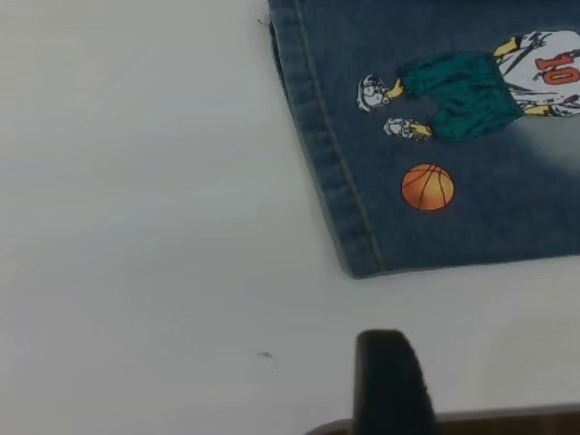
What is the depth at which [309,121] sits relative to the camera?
1.371 ft

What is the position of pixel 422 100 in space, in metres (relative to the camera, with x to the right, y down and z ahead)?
(0.068, -0.061, 0.422)

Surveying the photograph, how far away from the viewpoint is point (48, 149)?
0.422 meters

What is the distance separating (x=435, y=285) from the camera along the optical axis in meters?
0.373

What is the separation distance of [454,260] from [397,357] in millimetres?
268

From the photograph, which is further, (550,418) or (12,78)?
(12,78)

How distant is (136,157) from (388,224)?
0.439 ft

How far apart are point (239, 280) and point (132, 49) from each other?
0.156 meters

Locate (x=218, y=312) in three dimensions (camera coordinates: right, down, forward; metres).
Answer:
(-0.033, 0.044, 0.374)

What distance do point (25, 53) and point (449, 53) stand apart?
0.769 ft

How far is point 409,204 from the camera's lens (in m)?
0.393

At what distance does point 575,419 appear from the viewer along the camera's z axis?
0.347 meters

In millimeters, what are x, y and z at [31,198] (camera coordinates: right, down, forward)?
(-131, -10, 408)

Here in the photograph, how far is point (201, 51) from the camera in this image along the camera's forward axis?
447 mm

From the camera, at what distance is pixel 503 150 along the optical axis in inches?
16.01

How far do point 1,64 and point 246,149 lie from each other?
6.01 inches

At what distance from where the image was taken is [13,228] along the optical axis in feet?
1.315

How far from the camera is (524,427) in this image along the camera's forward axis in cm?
34.8

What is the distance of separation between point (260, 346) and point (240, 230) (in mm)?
60
